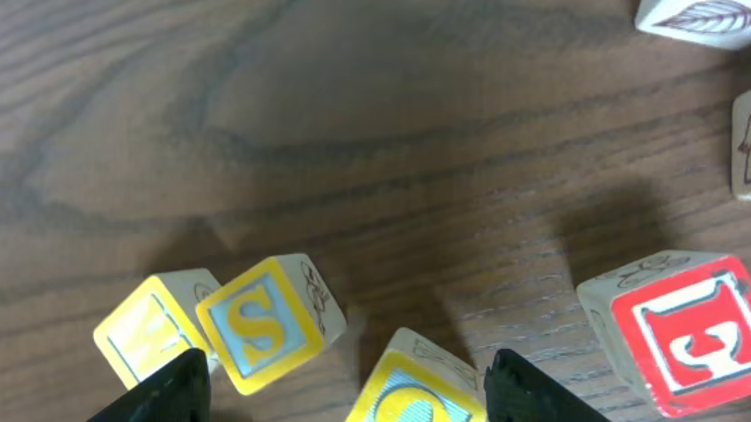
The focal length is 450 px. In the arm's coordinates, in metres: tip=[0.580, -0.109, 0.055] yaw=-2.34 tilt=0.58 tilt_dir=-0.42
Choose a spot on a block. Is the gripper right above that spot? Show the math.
Block: at (416, 418)
Where the gripper would land: (377, 333)
Offset right in the picture ≈ 0.015 m
Offset up in the picture ≈ -0.017 m
Picture right, in the arm's axes = (cos(yaw), sin(yaw)) = (cos(-2.34), sin(-2.34)) = (-0.696, -0.718)
Picture up, in the arm's axes = (-sin(yaw), cos(yaw)) = (0.718, -0.696)
Move = offset right · picture right + offset up · picture up = 0.015 · (-0.696, -0.718) + (-0.017) · (0.718, -0.696) = (-0.023, 0.001) m
New position = tip + move = (0.580, -0.109) + (-0.023, 0.001) = (0.557, -0.108) m
Length of the move = √((-0.023)² + 0.001²) = 0.023 m
Lined up (within 0.02 m)? 0.023 ≥ 0.02, so no
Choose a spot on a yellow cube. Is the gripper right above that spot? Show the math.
Yellow cube: at (145, 333)
Where the gripper would land: (377, 333)
Offset right in the picture ≈ -0.066 m
Offset up in the picture ≈ 0.001 m
Picture right, in the arm's axes = (cos(yaw), sin(yaw)) = (cos(-2.34), sin(-2.34)) = (-0.696, -0.718)
Picture up, in the arm's axes = (-sin(yaw), cos(yaw)) = (0.718, -0.696)
Move = offset right · picture right + offset up · picture up = -0.066 · (-0.696, -0.718) + 0.001 · (0.718, -0.696) = (0.047, 0.047) m
New position = tip + move = (0.580, -0.109) + (0.047, 0.047) = (0.627, -0.062) m
Length of the move = √(0.047² + 0.047²) = 0.066 m
Lined up (within 0.02 m)? 0.066 ≥ 0.02, so no
